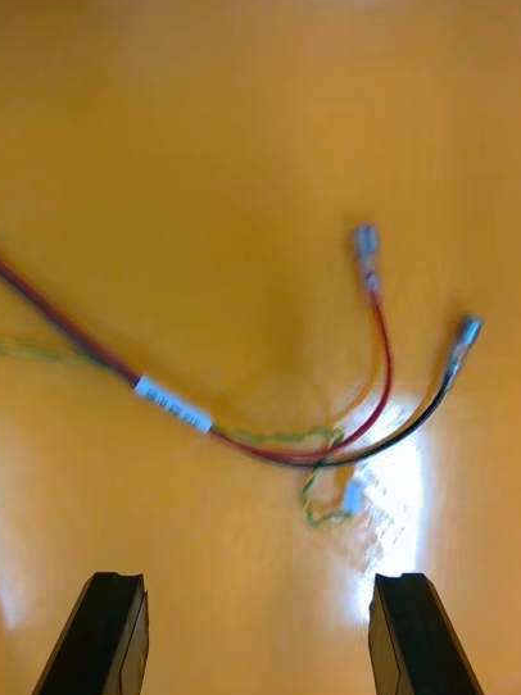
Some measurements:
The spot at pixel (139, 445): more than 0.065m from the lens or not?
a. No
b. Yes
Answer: b
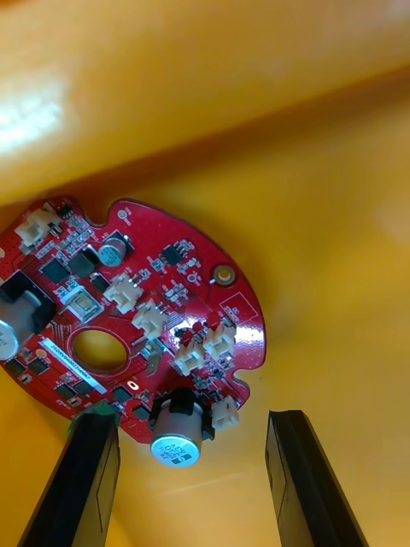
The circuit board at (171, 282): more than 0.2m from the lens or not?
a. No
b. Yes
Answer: a
